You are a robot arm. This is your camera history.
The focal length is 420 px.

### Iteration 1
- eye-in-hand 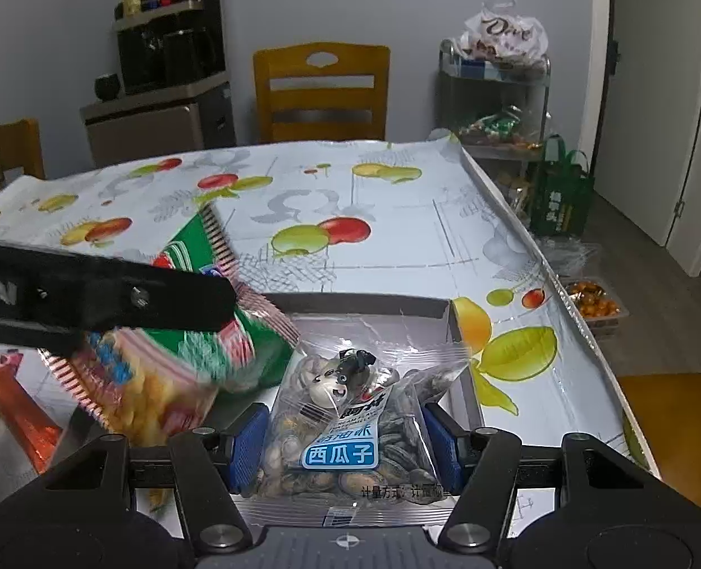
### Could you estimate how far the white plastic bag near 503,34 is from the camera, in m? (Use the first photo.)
That's 0.992 m.

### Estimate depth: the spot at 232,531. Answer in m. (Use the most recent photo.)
Depth: 0.054 m.


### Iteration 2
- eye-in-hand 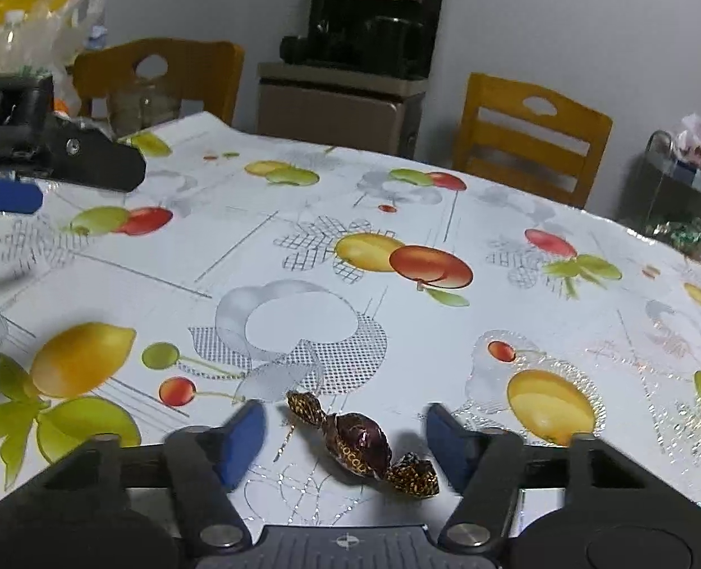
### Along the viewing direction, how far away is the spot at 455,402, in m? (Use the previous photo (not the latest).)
0.197 m, roughly.

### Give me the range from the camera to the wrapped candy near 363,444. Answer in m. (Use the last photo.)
About 0.143 m.

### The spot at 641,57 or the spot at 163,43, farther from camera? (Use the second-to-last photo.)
That's the spot at 641,57.

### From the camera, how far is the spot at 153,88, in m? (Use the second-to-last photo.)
Roughly 1.100 m.

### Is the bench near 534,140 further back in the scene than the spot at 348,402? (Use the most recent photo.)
Yes.

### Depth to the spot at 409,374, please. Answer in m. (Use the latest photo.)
That's 0.202 m.

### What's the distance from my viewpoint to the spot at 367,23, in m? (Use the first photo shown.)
The spot at 367,23 sits about 1.196 m away.

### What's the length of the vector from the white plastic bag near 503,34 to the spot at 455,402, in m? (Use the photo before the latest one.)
roughly 1.183 m

